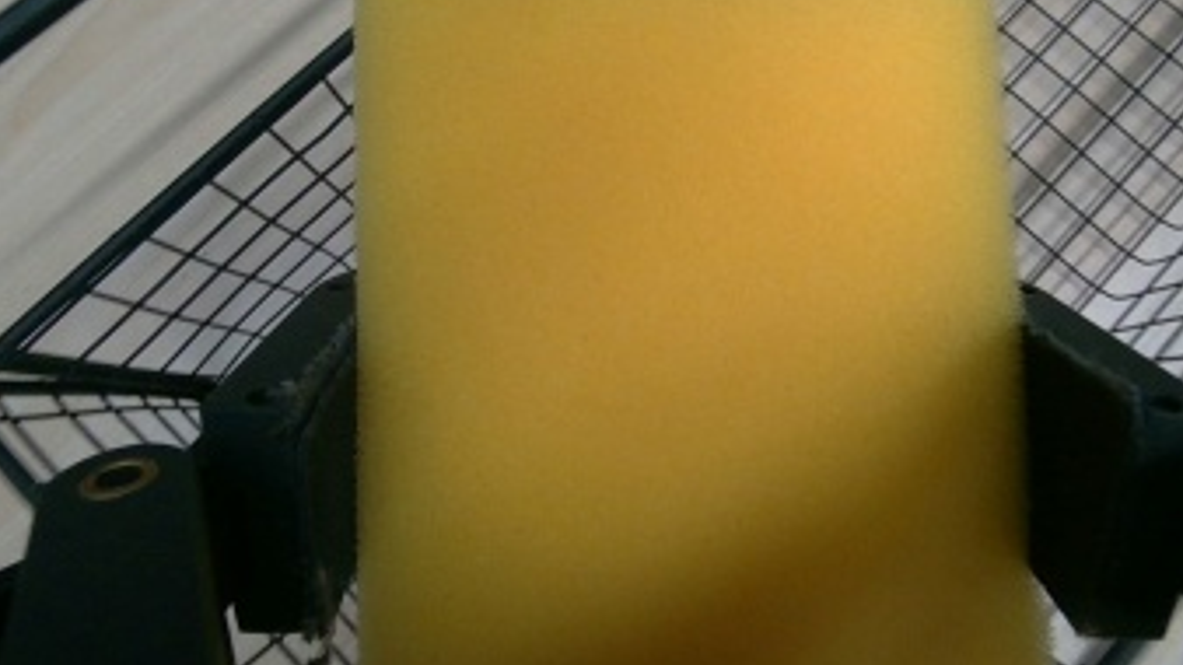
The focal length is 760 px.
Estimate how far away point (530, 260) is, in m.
0.075
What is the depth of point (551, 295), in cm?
7.5
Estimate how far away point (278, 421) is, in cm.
6.5
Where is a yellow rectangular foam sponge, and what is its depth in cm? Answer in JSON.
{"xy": [691, 302], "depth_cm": 7.5}
